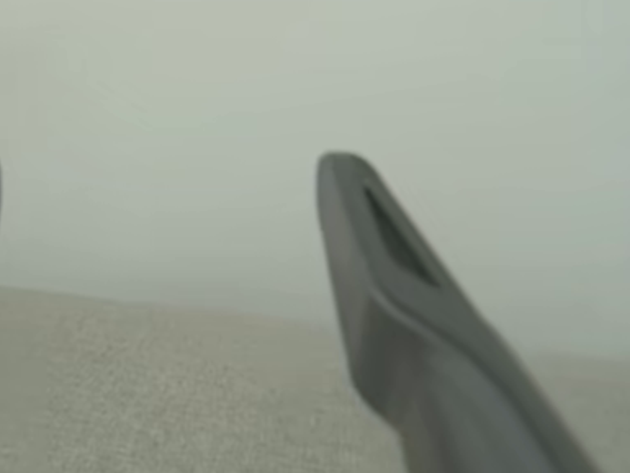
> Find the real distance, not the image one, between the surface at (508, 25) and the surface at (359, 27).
Approximately 9.4 centimeters
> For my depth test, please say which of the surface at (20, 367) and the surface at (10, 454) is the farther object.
The surface at (20, 367)
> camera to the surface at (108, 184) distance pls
Approximately 61.6 centimeters
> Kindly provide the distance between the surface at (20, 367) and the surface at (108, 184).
Approximately 24.8 centimeters
